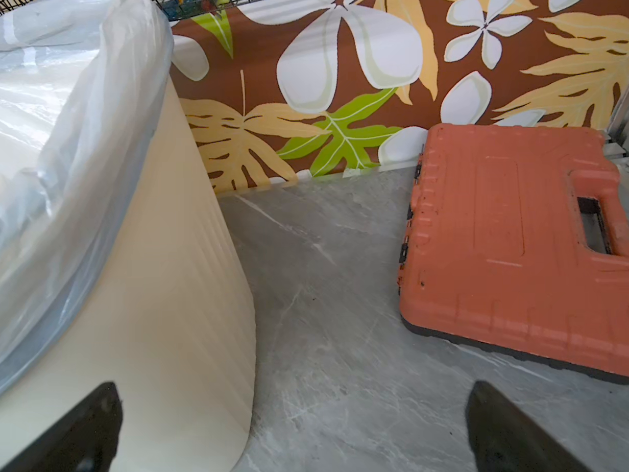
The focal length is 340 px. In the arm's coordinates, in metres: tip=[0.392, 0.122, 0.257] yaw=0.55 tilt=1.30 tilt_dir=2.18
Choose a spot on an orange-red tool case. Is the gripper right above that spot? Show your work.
Orange-red tool case: at (506, 282)
Going straight down, the gripper lands: below the image
Offset right in the image: about 0.151 m
Offset up in the image: about 0.148 m
Image right, in the arm's axes = (cos(yaw), sin(yaw)) = (cos(0.55), sin(0.55)) = (0.853, 0.523)
Image up, in the arm's axes = (-sin(yaw), cos(yaw)) = (-0.523, 0.853)
Move = offset right * image right + offset up * image up = 0.151 * (0.853, 0.523) + 0.148 * (-0.523, 0.853) = (0.051, 0.205) m
New position = tip + move = (0.392, 0.122) + (0.051, 0.205) = (0.443, 0.327) m
Length of the move = sqrt(0.051^2 + 0.205^2) = 0.211 m
Lined up (within 0.02 m)? 0.211 >= 0.02, so no
